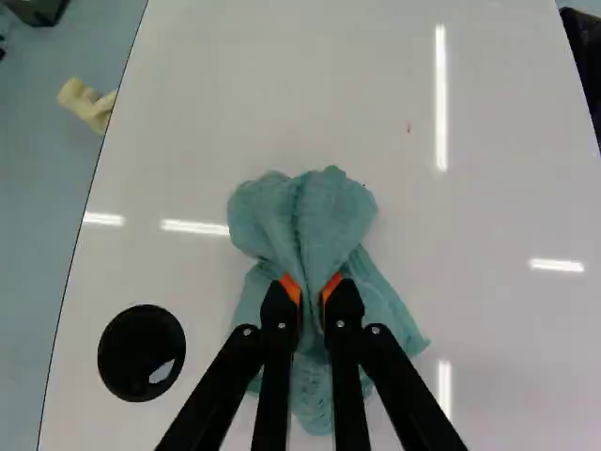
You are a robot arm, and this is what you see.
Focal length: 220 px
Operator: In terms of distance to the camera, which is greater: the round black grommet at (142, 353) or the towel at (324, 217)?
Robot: the round black grommet
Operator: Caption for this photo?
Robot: A robot gripper pinching a cloth on a white table.
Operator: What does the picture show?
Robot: A black gripper with orange tips is over a crumpled teal cloth on a glossy white surface, with a round black item to the left.
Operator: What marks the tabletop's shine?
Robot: Bright white streaks of reflected light show on it.
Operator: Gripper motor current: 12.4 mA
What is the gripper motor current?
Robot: 12.4 mA
